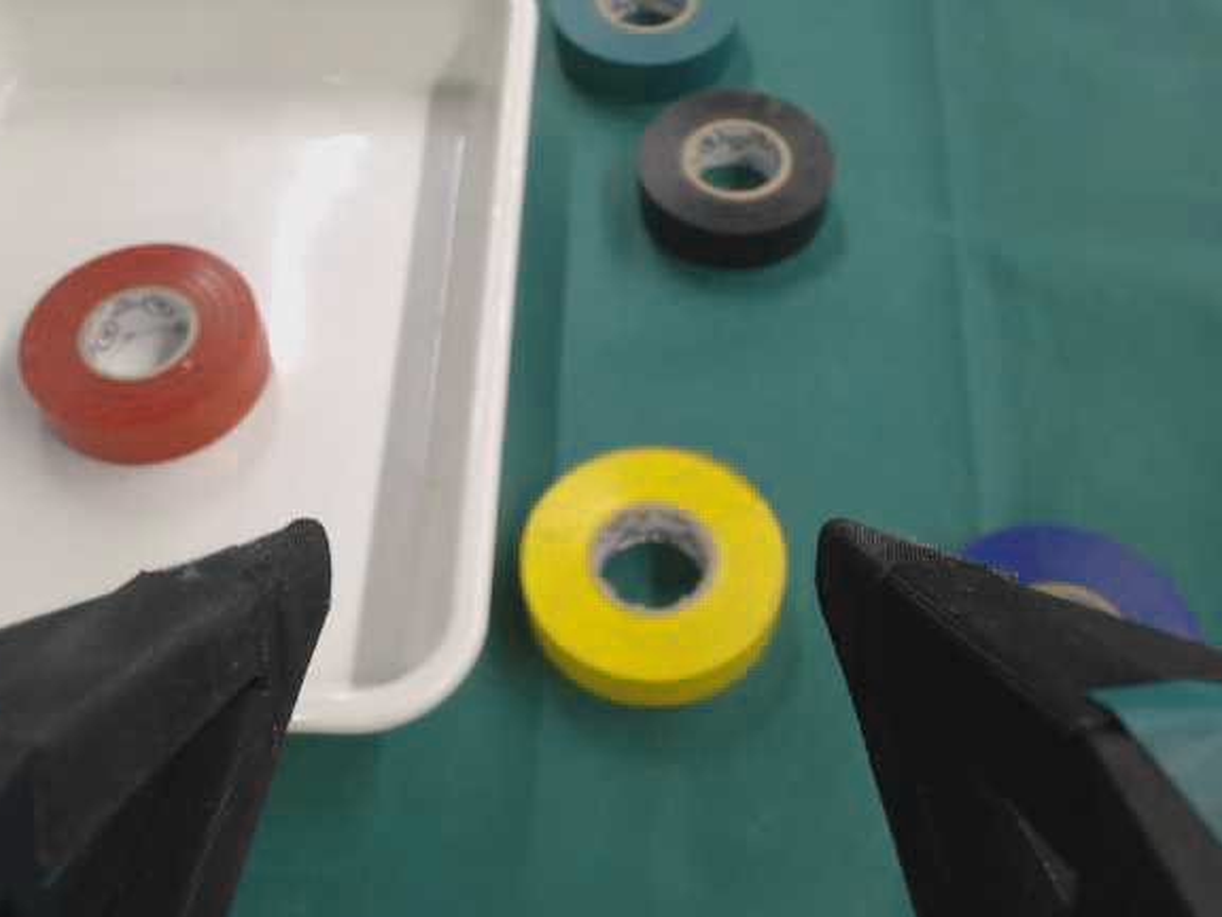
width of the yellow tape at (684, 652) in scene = 74 millimeters.
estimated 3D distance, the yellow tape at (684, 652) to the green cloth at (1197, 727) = 273 millimeters.
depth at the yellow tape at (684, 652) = 367 millimeters.
